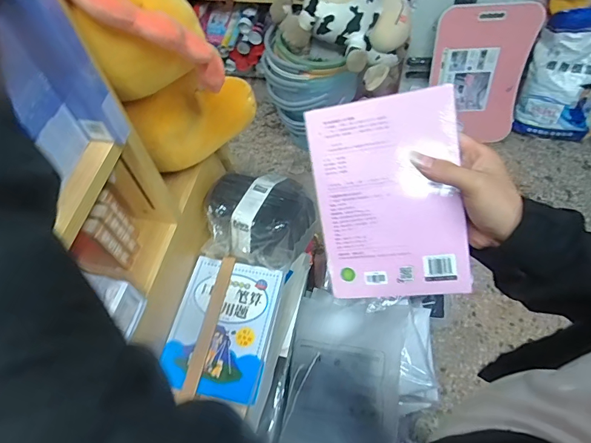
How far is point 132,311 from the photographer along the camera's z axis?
2.503 feet

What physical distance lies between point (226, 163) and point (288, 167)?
0.826 metres

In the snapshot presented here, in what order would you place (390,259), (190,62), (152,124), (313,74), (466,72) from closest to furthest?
(390,259), (190,62), (152,124), (313,74), (466,72)

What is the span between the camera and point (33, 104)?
533mm

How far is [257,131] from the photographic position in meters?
2.108

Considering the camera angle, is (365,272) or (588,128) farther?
(588,128)

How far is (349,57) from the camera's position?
58.15 inches

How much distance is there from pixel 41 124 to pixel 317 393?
0.869 metres

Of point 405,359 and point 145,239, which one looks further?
point 405,359

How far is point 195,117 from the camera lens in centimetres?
83.5

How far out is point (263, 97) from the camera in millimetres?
2259

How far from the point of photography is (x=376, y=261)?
45.9 cm

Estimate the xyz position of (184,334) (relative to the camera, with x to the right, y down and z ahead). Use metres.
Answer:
(-0.248, 0.255, 0.948)

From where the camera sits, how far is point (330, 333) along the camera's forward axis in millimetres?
1207

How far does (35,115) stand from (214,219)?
46.8 centimetres

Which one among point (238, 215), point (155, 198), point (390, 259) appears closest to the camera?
point (390, 259)

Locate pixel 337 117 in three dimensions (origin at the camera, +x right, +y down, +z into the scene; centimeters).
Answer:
(4.3, -10.7, 43.6)

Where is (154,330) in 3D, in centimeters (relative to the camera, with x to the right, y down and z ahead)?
(-32.2, 24.9, 96.7)

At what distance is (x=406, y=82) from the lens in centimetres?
186.3

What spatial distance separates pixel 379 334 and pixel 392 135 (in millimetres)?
901

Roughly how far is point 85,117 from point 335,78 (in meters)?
1.166

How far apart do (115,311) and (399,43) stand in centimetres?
139.9

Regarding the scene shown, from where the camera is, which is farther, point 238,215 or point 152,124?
point 238,215
